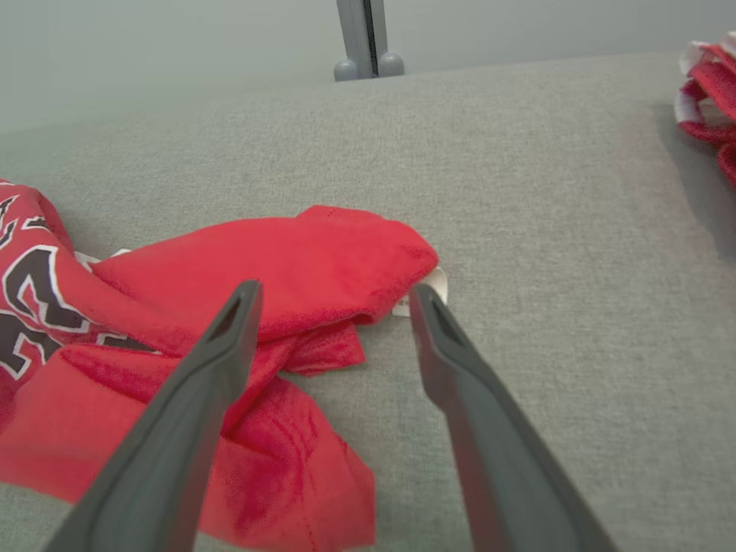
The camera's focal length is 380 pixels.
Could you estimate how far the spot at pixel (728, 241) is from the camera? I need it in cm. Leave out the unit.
18.0

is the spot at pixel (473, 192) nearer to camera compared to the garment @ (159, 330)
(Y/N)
N.

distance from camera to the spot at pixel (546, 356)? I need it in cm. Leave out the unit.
16.2

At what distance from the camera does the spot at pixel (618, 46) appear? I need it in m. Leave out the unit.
0.512

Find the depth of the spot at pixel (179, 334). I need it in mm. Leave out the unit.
140

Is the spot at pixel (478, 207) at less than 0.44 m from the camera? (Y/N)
Y.

